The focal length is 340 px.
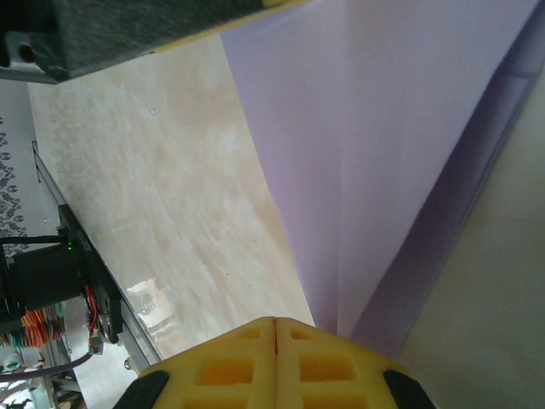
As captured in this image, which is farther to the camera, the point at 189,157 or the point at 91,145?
the point at 91,145

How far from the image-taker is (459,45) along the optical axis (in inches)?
2.50

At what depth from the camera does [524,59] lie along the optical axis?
0.06 meters

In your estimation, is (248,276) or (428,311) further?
(248,276)

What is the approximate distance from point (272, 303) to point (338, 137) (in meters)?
0.07

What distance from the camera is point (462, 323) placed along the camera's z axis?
7.4cm

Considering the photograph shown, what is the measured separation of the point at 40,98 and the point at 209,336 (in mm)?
422

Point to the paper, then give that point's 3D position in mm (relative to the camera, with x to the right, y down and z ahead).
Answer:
(383, 127), at (26, -18, 78)

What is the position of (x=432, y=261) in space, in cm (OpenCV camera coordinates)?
(3.6, 1.3, 7.6)

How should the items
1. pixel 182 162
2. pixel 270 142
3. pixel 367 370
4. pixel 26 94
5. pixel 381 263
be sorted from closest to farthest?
pixel 367 370, pixel 381 263, pixel 270 142, pixel 182 162, pixel 26 94

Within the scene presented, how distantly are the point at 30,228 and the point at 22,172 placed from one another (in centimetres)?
11.0

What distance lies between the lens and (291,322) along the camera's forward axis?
0.09 metres

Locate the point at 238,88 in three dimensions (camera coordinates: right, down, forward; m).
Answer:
(-0.012, -0.041, 0.118)

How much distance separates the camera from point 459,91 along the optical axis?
0.214 feet

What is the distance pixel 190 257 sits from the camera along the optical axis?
17.5 centimetres

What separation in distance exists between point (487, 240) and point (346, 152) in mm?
38

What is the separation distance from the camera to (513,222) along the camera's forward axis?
0.207 feet

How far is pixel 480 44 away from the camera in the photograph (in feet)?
0.20
